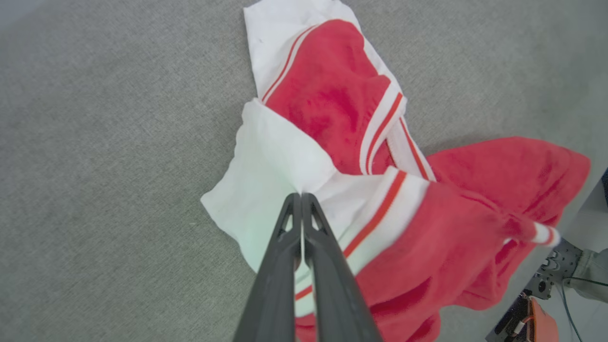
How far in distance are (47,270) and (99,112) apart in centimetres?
10.7

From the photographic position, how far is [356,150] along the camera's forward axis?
14.1 centimetres

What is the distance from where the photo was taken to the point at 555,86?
0.234 metres

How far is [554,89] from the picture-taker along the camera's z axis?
23.3cm

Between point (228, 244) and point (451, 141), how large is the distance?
0.196 m

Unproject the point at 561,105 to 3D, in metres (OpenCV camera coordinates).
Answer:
(0.277, -0.064, 0.236)

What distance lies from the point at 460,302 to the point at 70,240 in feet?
0.934

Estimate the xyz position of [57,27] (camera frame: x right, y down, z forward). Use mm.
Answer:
(-182, -102, 160)

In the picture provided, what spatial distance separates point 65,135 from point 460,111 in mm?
302

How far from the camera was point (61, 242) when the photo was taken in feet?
0.463

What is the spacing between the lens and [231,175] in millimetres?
153

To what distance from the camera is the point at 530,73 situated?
0.738 feet

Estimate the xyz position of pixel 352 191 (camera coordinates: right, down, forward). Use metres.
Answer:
(0.023, 0.013, 0.112)

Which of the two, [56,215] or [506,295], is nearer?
[56,215]

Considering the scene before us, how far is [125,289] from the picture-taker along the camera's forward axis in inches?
5.69

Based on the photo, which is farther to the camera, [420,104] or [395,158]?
[420,104]

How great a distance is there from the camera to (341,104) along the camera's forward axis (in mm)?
142

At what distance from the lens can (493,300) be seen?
6.88 inches

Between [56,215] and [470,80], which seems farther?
[470,80]

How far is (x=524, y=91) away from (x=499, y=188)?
12.3cm
